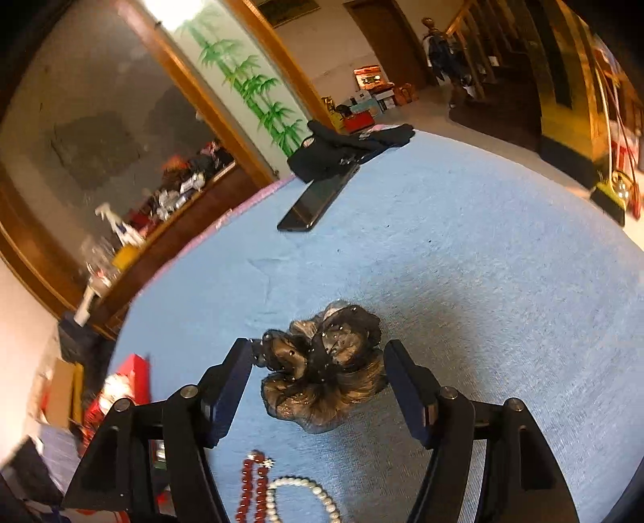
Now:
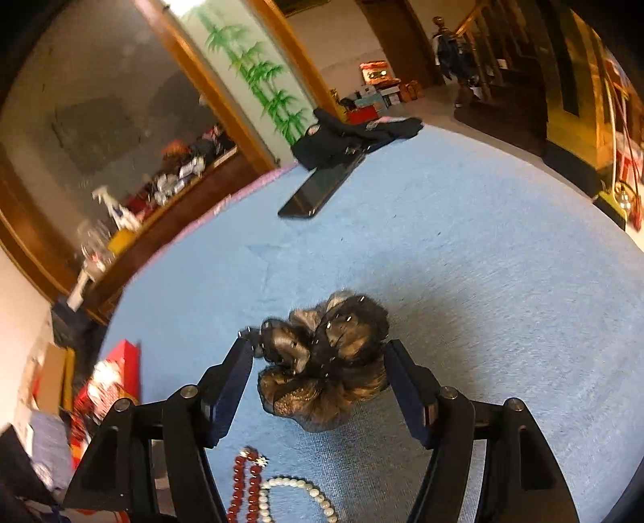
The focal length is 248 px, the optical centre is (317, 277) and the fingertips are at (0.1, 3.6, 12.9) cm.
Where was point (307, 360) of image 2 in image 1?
[305, 367]
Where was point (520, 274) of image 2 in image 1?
[513, 275]
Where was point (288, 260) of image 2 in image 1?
[288, 272]
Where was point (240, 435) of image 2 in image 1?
[247, 439]
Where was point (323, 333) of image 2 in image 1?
[320, 341]
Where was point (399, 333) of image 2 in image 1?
[394, 337]
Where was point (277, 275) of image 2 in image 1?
[277, 288]
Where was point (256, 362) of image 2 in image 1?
[258, 369]
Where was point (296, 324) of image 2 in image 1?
[296, 334]
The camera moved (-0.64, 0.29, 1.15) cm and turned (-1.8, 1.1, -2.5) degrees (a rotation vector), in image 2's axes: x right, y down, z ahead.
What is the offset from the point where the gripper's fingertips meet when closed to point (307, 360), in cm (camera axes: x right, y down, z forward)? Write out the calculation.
Match in image 1: (305, 367)
Lens distortion: small
Corrected for the turn = (305, 367) rotated by (1.8, -1.1, 2.5) degrees = (297, 358)
Parallax in x = 297 - 307 = -10 px
Pixels from centre = 297 - 317 = -20 px
Depth = (focal length × move right - pixels from centre × move ahead) / parallax = (248 × (-0.64) - (-20) × 1.15) / (-10) = (-158.72 - (-23)) / (-10) = -135.72 / (-10) = 13.6 cm
Right of the camera ≈ -0.5 cm
Down from the camera ≈ 4.7 cm
Offset = (right, down, depth) - fingertips = (-0.5, 4.7, 13.6) - (0.1, 3.6, 12.9) = (-0.6, 1.1, 0.7) cm
Between the fingers? maybe
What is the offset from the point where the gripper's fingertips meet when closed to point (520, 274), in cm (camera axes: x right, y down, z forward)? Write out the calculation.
Match in image 1: (513, 275)
Lens distortion: too large to triangulate
Depth ≈ 13.9 cm
Right of the camera ≈ 15.2 cm
Down from the camera ≈ -0.2 cm
Offset = (right, down, depth) - fingertips = (15.2, -0.2, 13.9) - (0.1, 3.6, 12.9) = (15.1, -3.8, 1.0) cm
Between the fingers? no
